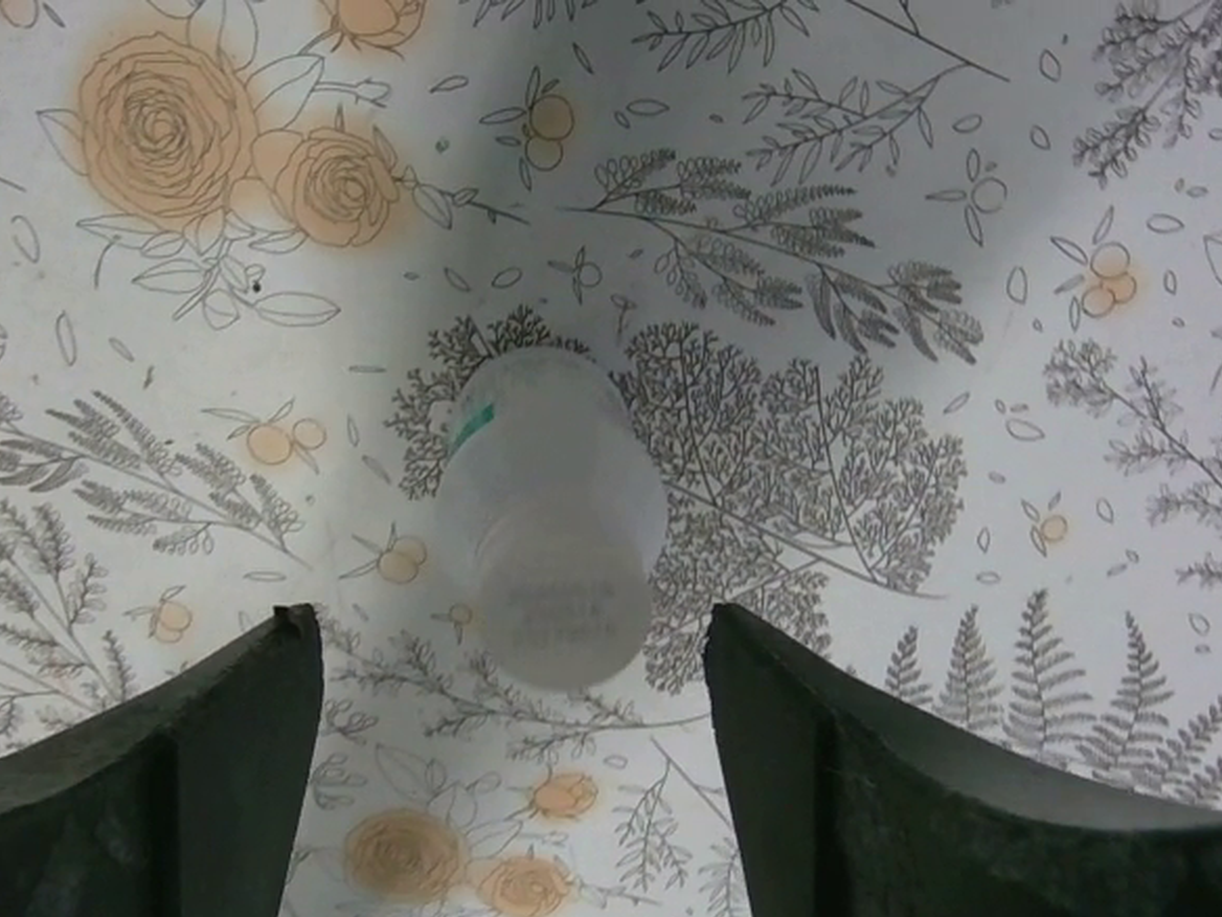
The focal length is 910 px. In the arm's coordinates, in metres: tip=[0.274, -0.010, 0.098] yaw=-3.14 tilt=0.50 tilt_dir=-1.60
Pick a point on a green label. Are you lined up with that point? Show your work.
Green label: pixel (486, 413)
Spot straight below the gripper: (512, 624)
Error right in the image ~ -0.005 m
Error up in the image ~ 0.023 m
Image right, in the arm's axes = (cos(yaw), sin(yaw)) = (cos(-3.14), sin(-3.14)) = (-1.000, -0.002)
Image up, in the arm's axes = (-sin(yaw), cos(yaw)) = (0.002, -1.000)
Move = error right * image right + error up * image up = -0.005 * (-1.000, -0.002) + 0.023 * (0.002, -1.000) = (0.005, -0.023) m
Target = tip + move = (0.274, -0.010) + (0.005, -0.023) = (0.279, -0.033) m
Length of the move = sqrt(0.005**2 + (-0.023)**2) = 0.024 m
Lined up (within 0.02 m)? 0.024 >= 0.02, so no
